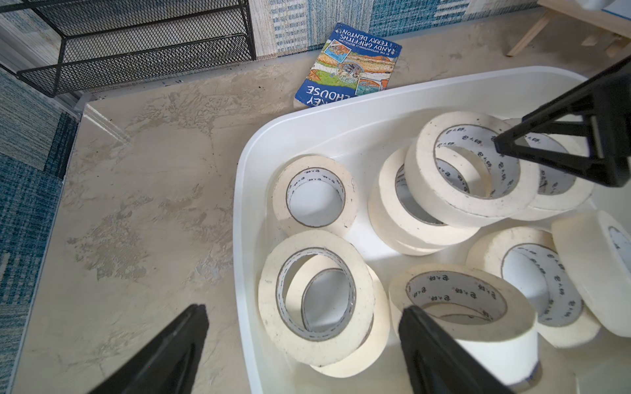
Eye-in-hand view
Query: If a flash went off at the camera, which object would its light reach first, the book or the cream masking-tape roll at (318, 349)?
Result: the cream masking-tape roll
Query: If the left and right halves of the photo were swapped, would the art tape roll at (546, 282) end up in the left half?
Result: yes
Query: Suppose the image is rotated so its left edge becomes the top edge. Would the art tape roll at (546, 282) be above or below the book?
Result: below
Query: If a cord tied at the lens exactly reached the cream masking-tape roll at (318, 349), would it be too short for the book?
Result: yes
